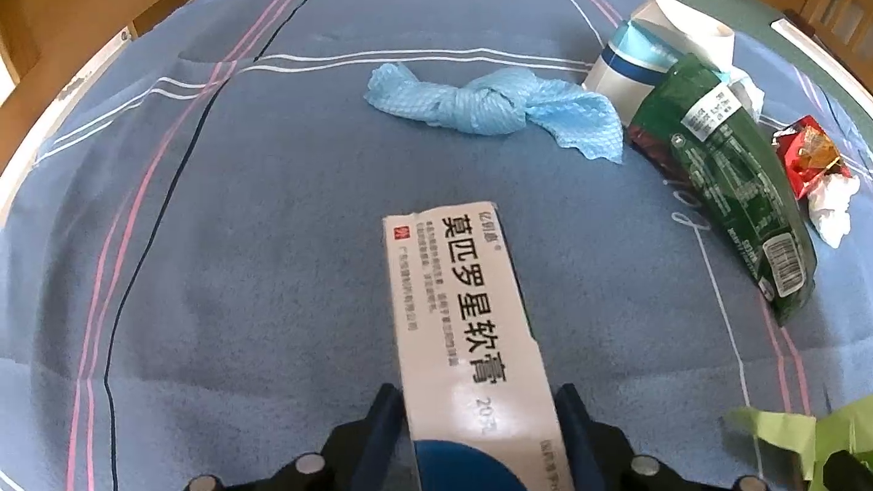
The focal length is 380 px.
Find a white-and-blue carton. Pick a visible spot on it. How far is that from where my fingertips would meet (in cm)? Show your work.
Where the fingertips would meet: at (475, 398), depth ≈ 13.1 cm
White-and-blue carton: at (486, 396), depth ≈ 10.2 cm
Forward = object depth − fingertip depth = 10.2 − 13.1 = -2.9 cm
Right of the fingertips ≈ 0.3 cm
Down from the fingertips ≈ -0.8 cm
Distance = √(forward² + right² + down²) = √((-2.9)² + 0.3² + (-0.8)²) = 3.0 cm
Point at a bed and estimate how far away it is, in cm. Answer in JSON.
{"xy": [246, 273], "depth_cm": 13.7}
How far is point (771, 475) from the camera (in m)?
0.115
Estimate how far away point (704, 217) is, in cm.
17.5
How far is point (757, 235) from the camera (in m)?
0.145
